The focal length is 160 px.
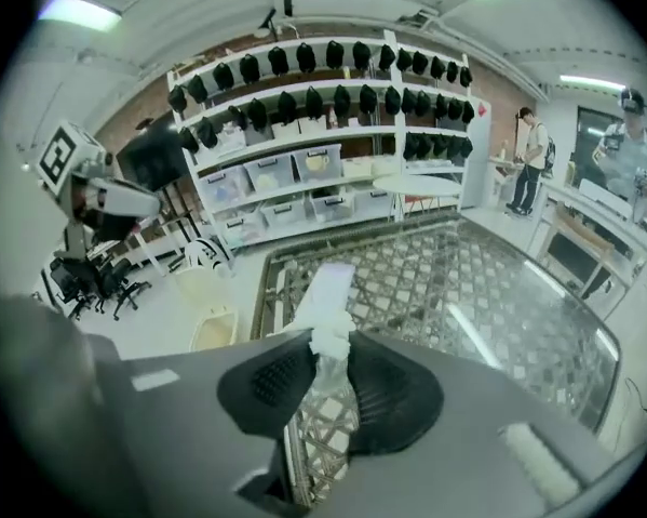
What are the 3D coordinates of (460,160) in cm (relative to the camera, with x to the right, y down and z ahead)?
(161.0, -115.5, 135.3)

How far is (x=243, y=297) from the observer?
1234 mm

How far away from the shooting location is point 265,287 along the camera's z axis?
1.083 ft

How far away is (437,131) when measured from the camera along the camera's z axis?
1.130 meters

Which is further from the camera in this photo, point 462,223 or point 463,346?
point 462,223

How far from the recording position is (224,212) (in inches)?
61.77

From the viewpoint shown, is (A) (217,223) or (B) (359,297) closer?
(B) (359,297)

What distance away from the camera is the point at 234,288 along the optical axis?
133.9 centimetres

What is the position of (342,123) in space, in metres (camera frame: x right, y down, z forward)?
(0.157, -1.205, 1.182)

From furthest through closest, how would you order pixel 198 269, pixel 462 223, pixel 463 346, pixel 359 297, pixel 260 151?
pixel 260 151, pixel 198 269, pixel 462 223, pixel 359 297, pixel 463 346

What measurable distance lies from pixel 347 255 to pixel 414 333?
0.230 m

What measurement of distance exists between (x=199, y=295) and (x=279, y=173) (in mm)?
1177

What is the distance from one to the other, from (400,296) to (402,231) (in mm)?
227

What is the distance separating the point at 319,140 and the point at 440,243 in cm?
179.2

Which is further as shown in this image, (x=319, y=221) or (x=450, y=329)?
(x=319, y=221)

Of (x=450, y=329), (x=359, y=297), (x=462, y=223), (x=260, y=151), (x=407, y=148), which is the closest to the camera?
(x=450, y=329)

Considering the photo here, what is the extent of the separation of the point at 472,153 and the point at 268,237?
2.558 m

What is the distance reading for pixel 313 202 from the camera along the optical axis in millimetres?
1413

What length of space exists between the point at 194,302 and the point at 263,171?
117.4 cm

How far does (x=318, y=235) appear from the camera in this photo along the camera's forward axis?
1.793 meters

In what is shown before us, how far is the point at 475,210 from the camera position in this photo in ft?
5.473

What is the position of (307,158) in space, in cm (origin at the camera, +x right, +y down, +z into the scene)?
(-14.7, -85.0, 124.2)

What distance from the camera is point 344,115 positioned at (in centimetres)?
105.8
